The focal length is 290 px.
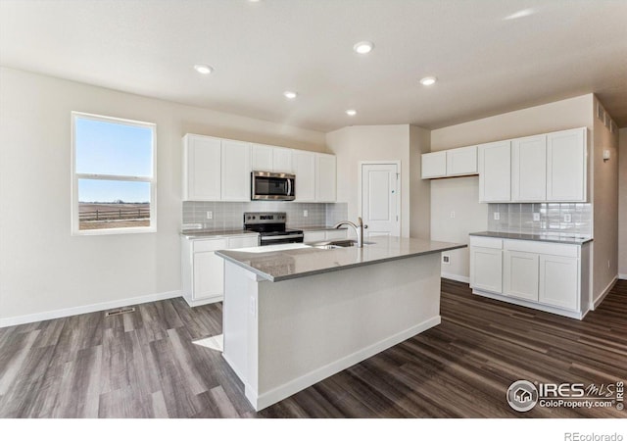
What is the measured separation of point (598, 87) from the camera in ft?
11.0

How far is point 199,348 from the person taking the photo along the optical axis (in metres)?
2.62

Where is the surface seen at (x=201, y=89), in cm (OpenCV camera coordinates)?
(-137, -160, 354)

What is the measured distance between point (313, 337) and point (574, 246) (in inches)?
127

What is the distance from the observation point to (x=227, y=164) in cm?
413

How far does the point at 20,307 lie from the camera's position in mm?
3141

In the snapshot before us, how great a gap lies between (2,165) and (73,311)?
5.70 ft

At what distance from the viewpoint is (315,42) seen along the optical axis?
8.21 feet

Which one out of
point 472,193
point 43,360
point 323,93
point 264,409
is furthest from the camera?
point 472,193

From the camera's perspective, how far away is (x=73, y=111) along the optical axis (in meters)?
3.36

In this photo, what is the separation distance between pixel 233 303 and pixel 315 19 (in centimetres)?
225

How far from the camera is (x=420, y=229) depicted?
516 centimetres

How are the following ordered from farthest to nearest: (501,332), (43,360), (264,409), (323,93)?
(323,93)
(501,332)
(43,360)
(264,409)

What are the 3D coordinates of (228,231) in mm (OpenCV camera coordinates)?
(-1250, 166, 4281)

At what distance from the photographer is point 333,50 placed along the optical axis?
262cm

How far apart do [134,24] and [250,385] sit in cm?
282

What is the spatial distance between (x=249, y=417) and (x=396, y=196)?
404 centimetres

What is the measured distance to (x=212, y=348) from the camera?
2617 mm

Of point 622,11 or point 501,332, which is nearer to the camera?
point 622,11

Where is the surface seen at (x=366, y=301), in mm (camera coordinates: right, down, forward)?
(450, 681, 2447)

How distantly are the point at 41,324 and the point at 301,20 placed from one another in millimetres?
3979

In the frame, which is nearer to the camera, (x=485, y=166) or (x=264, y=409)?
(x=264, y=409)

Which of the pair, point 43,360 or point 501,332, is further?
point 501,332
